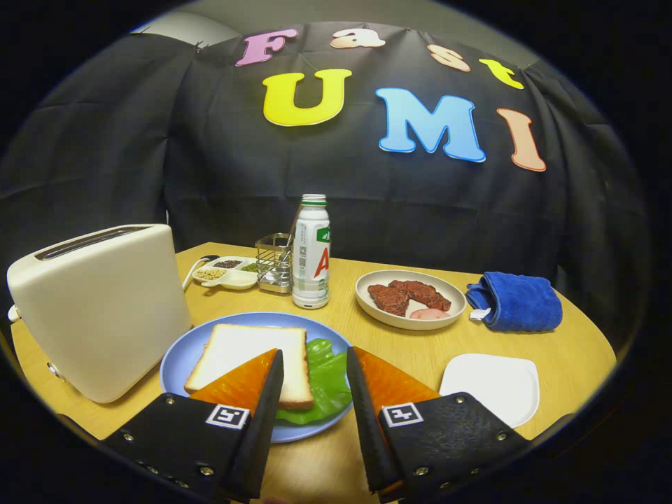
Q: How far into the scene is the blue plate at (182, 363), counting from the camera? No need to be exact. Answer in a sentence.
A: From the lens, the blue plate at (182, 363) is about 179 mm away.
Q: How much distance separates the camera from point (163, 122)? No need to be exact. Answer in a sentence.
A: The scene depth at point (163, 122) is 611 mm.
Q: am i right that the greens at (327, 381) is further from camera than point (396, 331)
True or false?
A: False.
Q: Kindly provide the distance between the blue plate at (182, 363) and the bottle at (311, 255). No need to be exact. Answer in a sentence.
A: Going straight from the blue plate at (182, 363) to the bottle at (311, 255) covers 255 mm.
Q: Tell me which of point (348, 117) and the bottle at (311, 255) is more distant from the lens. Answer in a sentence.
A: Of point (348, 117) and the bottle at (311, 255), the camera is farther from point (348, 117).
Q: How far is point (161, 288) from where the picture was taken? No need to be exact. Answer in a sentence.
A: In this image, the depth of point (161, 288) is roughly 201 mm.
